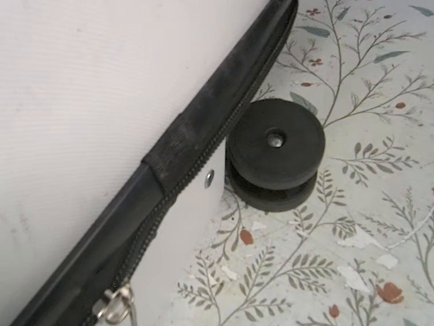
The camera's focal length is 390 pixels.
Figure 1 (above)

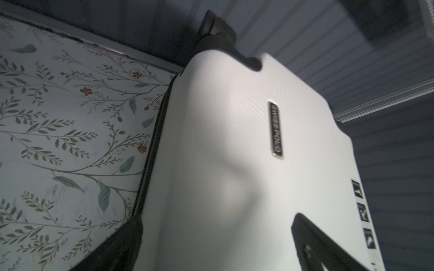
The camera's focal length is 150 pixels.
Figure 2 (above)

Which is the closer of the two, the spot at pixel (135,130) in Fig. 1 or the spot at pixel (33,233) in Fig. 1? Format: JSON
{"estimate": "spot at pixel (33,233) in Fig. 1"}

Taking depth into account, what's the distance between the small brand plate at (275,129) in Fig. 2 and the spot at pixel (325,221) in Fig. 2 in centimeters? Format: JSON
{"estimate_cm": 9.7}

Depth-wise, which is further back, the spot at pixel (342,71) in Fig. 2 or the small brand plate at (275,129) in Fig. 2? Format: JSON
{"estimate": "spot at pixel (342,71) in Fig. 2"}

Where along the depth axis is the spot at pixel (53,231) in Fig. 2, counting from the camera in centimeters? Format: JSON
{"estimate_cm": 19.6}

